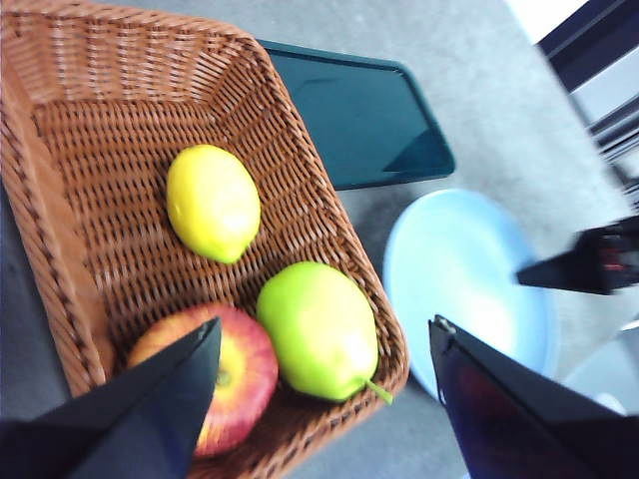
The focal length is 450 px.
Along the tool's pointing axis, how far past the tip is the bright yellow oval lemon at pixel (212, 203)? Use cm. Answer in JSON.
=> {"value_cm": 14.9}
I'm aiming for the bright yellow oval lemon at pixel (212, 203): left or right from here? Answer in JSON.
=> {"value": "left"}
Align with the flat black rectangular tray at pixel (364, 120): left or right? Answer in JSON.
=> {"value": "right"}
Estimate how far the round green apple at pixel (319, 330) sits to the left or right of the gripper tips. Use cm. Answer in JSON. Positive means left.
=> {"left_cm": 0.4}
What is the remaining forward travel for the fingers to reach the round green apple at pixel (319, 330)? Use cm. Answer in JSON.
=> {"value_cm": 10.6}
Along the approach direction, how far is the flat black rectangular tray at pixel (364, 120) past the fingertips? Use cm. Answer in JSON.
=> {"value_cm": 39.8}
